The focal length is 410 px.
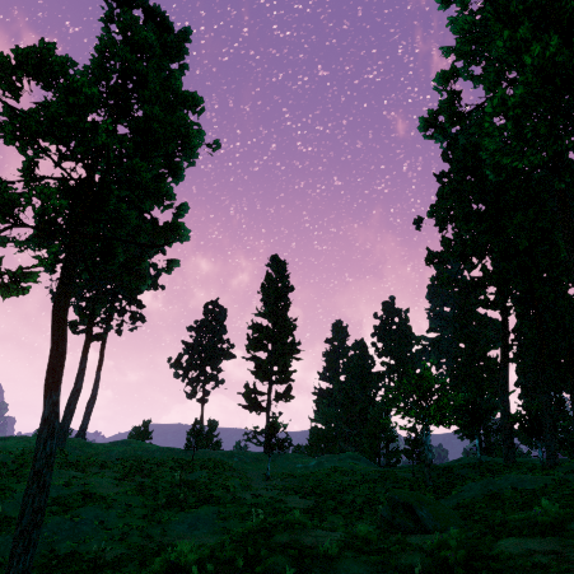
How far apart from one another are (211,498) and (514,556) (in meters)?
17.9

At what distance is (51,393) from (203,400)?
4277cm

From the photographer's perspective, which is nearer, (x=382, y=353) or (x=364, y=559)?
(x=364, y=559)

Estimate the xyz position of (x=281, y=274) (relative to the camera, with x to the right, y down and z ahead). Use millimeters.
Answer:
(-506, -1481, 53073)

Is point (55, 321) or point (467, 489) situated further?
point (467, 489)

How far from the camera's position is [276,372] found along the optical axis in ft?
152

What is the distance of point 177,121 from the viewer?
52.8ft

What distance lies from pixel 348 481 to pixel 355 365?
1424 inches

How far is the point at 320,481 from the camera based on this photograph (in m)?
31.9

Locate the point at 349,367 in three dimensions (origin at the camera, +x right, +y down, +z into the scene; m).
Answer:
(10.27, 13.18, 65.00)

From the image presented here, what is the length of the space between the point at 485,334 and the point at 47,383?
62400 mm

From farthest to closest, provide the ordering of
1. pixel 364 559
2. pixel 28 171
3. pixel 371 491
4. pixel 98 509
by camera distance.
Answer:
pixel 371 491
pixel 98 509
pixel 28 171
pixel 364 559

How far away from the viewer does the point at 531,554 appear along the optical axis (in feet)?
25.2

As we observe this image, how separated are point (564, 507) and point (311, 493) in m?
16.1

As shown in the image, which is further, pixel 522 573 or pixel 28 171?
pixel 28 171

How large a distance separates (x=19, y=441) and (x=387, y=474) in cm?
3225

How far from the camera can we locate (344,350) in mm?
72761

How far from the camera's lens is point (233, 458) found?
40.5m

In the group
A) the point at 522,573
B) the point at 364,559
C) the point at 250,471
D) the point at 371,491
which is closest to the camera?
the point at 522,573

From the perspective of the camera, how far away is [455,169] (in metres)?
30.9

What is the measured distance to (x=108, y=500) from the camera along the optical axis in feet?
66.7

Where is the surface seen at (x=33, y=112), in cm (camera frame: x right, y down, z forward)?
(-787, -540, 1344)

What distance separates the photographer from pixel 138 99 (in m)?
18.6
